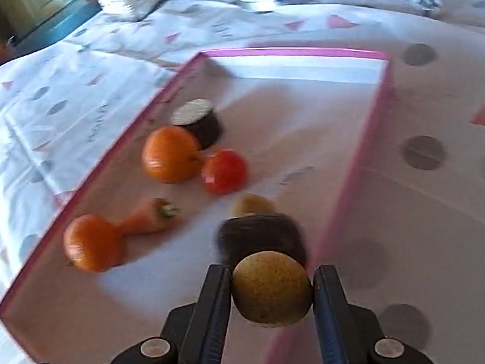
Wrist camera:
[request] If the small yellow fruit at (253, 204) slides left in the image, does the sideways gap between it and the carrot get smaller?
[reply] yes
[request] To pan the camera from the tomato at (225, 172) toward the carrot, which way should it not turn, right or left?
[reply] right
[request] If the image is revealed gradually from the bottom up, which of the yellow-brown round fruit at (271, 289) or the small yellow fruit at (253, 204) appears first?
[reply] the yellow-brown round fruit
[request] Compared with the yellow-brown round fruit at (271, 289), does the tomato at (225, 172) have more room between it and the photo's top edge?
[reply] no
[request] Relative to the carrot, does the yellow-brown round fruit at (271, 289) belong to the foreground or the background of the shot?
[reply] the foreground
